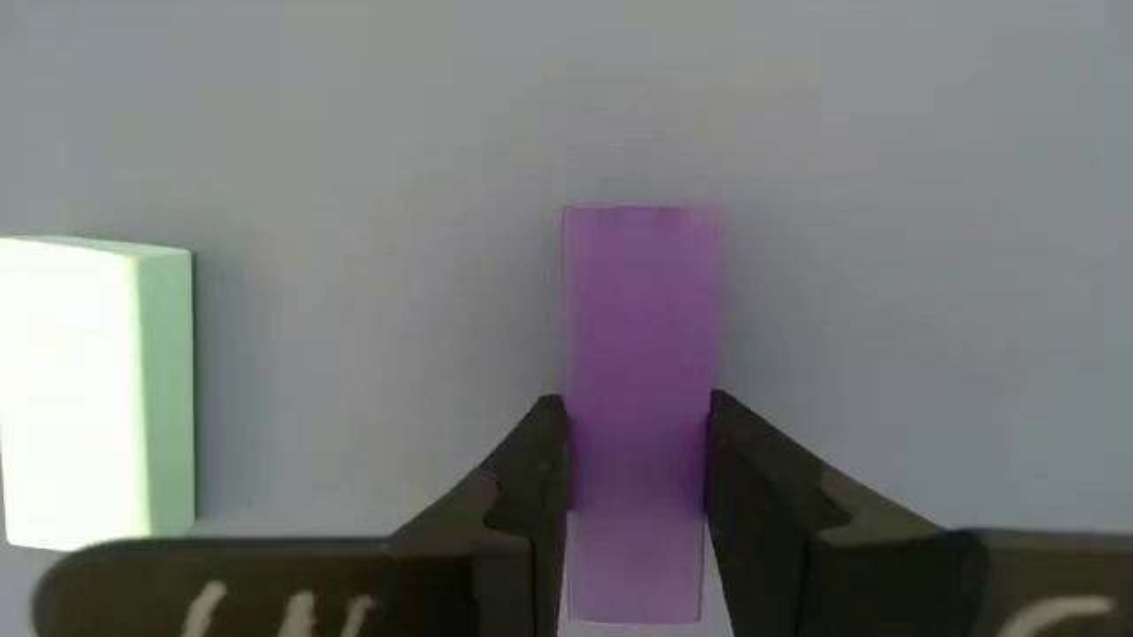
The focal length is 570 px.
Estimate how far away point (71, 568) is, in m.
0.034
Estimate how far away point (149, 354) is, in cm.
10.3
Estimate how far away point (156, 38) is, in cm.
9.9
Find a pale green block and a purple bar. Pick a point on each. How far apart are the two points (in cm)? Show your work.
Pale green block: pixel (96, 294), depth ~ 9.6 cm
Purple bar: pixel (643, 253), depth ~ 9.1 cm
Offset across the image ~ 9.2 cm
Depth offset = 9.6 - 9.1 = 0.5 cm
Distance = sqrt(offset across the image**2 + depth offset**2) = sqrt(9.2**2 + 0.5**2) = 9.2 cm
